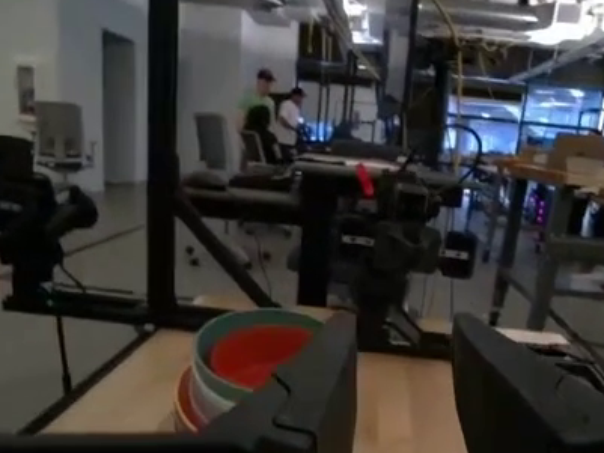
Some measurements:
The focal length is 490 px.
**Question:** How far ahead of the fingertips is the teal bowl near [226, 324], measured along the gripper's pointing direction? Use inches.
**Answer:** Around 13.6 in.

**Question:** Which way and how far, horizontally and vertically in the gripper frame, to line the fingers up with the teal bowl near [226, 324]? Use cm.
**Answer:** Left by 14.1 cm, down by 18.7 cm.

